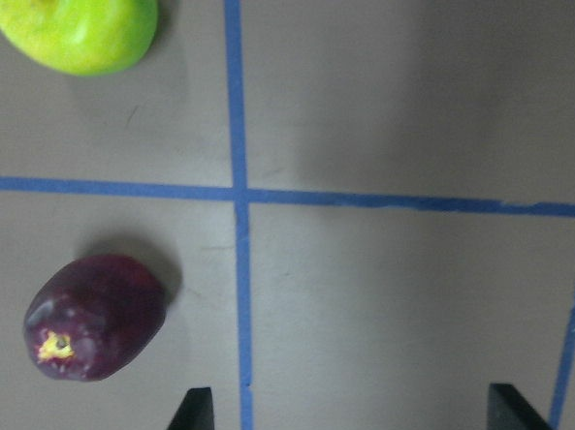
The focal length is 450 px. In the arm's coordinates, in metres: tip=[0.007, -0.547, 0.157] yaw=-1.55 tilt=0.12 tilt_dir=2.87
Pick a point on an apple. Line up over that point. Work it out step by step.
Apple: pixel (80, 38)
Where the gripper would land: (339, 262)
Offset right in the picture ≈ -0.132 m
Offset up in the picture ≈ 0.142 m
Picture right, in the arm's axes = (cos(yaw), sin(yaw)) = (cos(-1.55), sin(-1.55)) = (0.021, -1.000)
Picture up, in the arm's axes = (-sin(yaw), cos(yaw)) = (1.000, 0.021)
Move = offset right · picture right + offset up · picture up = -0.132 · (0.021, -1.000) + 0.142 · (1.000, 0.021) = (0.139, 0.135) m
Goal = tip + move = (0.007, -0.547) + (0.139, 0.135) = (0.146, -0.412) m
Length of the move = √(0.139² + 0.135²) = 0.194 m
Lined up before the move (within 0.02 m)? 0.194 ≥ 0.02, so no
